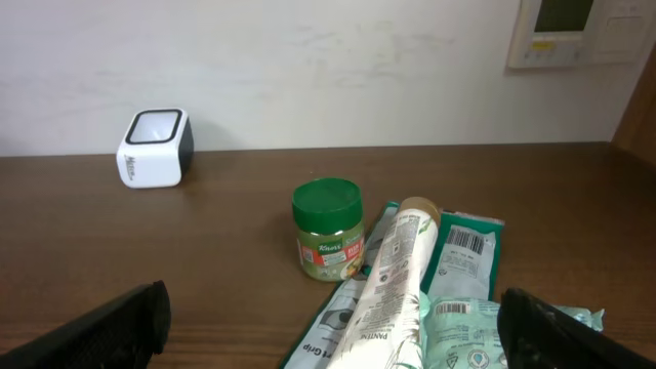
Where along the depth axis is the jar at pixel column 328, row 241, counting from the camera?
29.7 centimeters
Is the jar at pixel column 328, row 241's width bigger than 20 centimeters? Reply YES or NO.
NO
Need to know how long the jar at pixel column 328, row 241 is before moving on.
9.8 centimeters
